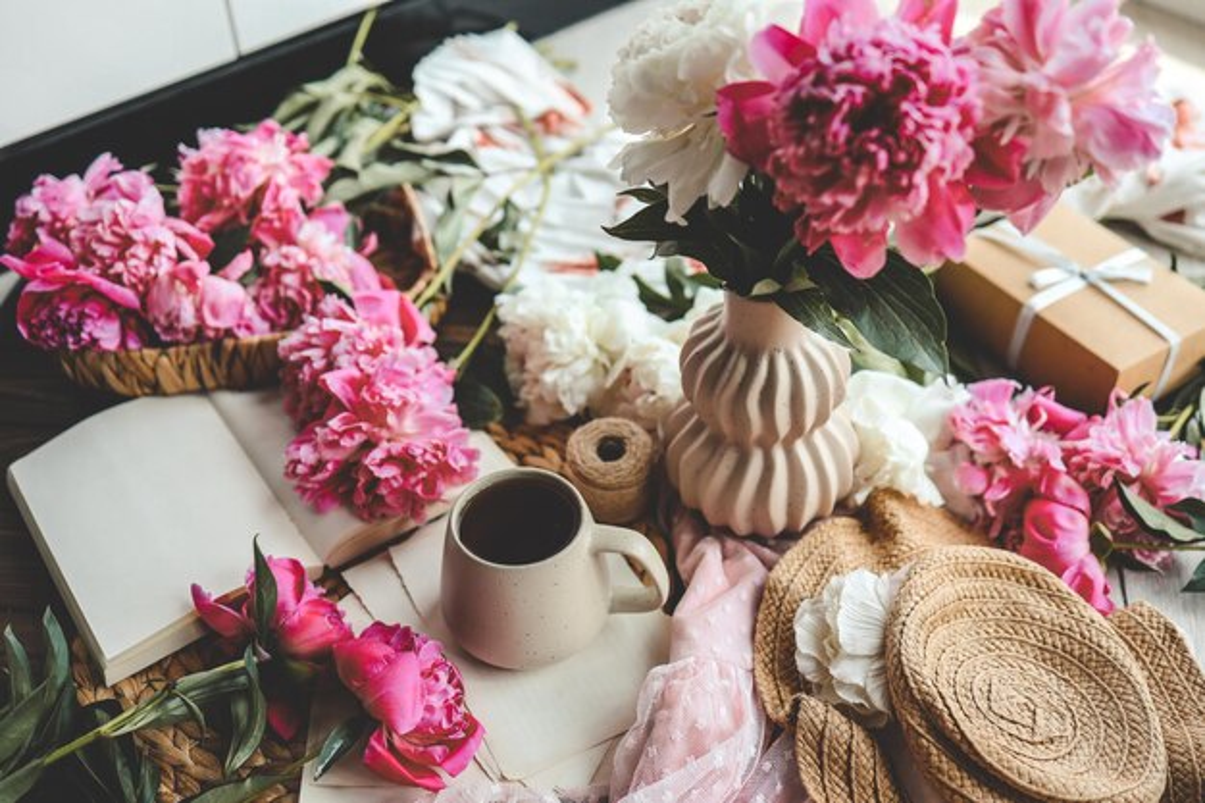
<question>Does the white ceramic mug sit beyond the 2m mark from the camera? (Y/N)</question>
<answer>N</answer>
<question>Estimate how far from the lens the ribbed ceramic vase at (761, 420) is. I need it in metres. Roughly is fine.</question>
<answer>approximately 1.00m</answer>
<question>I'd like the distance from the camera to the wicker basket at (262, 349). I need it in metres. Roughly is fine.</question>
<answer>approximately 1.13m</answer>
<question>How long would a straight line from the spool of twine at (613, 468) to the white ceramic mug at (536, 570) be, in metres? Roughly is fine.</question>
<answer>approximately 0.15m</answer>
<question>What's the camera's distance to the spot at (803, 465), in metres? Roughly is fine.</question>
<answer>approximately 1.02m</answer>
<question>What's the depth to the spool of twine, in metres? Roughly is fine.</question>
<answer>approximately 1.06m</answer>
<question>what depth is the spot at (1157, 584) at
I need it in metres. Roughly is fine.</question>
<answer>approximately 1.06m</answer>
